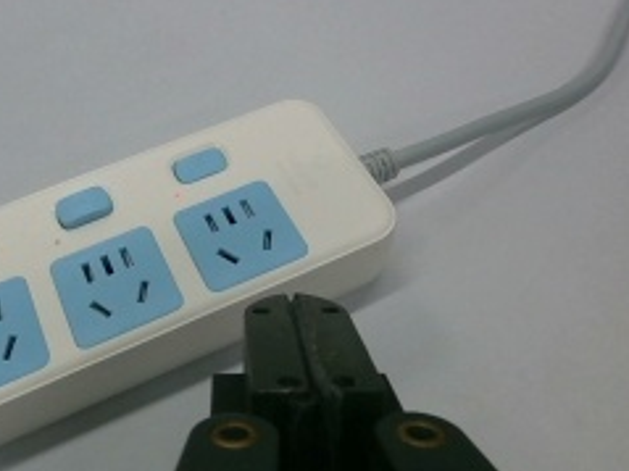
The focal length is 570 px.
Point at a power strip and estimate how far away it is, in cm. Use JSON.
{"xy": [88, 285], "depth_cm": 17.6}
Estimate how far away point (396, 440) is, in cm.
7.1
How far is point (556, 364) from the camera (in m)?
0.189
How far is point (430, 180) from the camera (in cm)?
22.8
